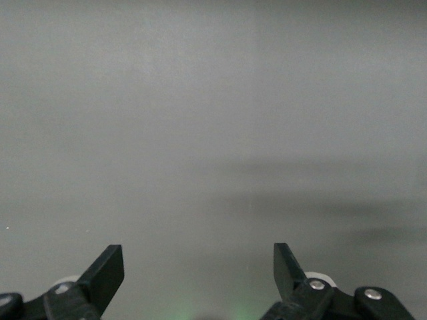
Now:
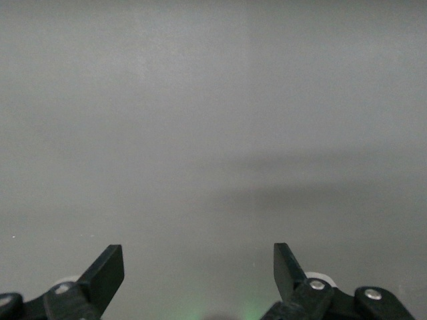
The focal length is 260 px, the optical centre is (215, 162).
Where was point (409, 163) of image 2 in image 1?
[405, 175]
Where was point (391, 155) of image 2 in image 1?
[388, 166]
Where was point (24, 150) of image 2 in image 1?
[24, 141]
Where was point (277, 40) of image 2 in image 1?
[283, 47]
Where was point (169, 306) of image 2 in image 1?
[161, 305]
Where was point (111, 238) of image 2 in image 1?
[107, 234]
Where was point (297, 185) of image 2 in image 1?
[295, 191]
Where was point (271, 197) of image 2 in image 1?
[269, 202]
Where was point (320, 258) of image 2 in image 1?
[313, 264]
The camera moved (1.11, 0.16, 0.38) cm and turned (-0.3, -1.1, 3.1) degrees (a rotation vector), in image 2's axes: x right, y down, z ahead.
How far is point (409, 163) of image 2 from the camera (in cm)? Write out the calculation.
Match in image 1: (405, 175)
Lens distortion: small
With the camera's turn undone = (405, 175) rotated by (0.3, 1.1, -3.1) degrees = (413, 163)
Disparity in x = 413 - 409 = 4 px, too small to triangulate
Depth by eye: about 55.6 cm
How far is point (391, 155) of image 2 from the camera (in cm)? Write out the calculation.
Match in image 1: (388, 166)
Lens distortion: small
With the camera's turn undone = (388, 166) rotated by (0.3, 1.1, -3.1) degrees = (395, 155)
Disparity in x = 395 - 391 = 4 px, too small to triangulate
Depth by eye: about 55.2 cm
